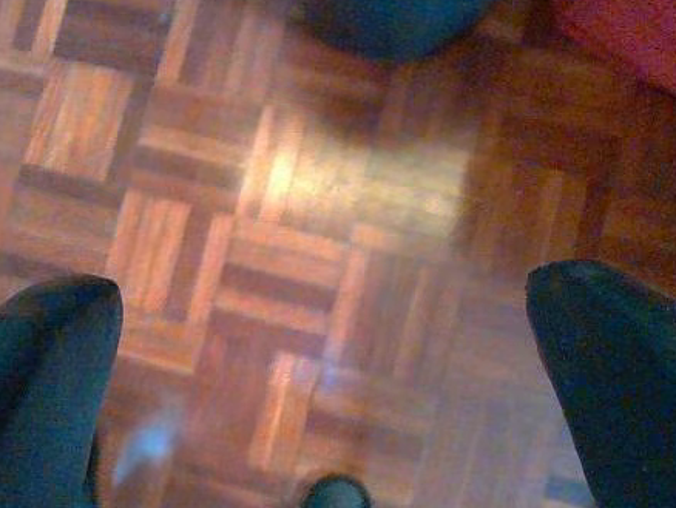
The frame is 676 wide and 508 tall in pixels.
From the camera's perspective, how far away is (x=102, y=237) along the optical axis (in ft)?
2.242

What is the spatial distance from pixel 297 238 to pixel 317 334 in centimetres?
10.6

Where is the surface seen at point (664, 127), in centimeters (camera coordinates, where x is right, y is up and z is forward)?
(34.4, 13.4, 67.0)

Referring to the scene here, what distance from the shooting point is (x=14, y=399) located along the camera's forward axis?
0.211 ft

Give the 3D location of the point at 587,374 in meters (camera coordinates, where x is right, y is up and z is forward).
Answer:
(0.034, -0.017, 0.087)

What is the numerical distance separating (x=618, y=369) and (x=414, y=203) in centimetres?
60.2

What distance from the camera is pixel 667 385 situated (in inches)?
2.77

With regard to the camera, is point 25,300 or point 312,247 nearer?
point 25,300

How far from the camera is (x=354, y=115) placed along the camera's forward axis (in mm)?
689

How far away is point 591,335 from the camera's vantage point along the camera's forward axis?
0.086 metres

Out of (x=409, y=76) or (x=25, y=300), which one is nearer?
(x=25, y=300)

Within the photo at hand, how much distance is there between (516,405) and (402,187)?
25.7cm

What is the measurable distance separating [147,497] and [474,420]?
0.356m

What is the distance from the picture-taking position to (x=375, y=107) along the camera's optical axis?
2.255 feet

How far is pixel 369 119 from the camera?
68.7 cm

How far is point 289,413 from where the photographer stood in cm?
66.1

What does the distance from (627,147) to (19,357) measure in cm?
70.4

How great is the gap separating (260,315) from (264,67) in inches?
10.92

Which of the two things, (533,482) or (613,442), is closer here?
(613,442)

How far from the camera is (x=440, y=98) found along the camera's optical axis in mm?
683

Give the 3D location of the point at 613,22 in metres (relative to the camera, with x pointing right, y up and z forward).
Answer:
(0.256, 0.215, 0.588)
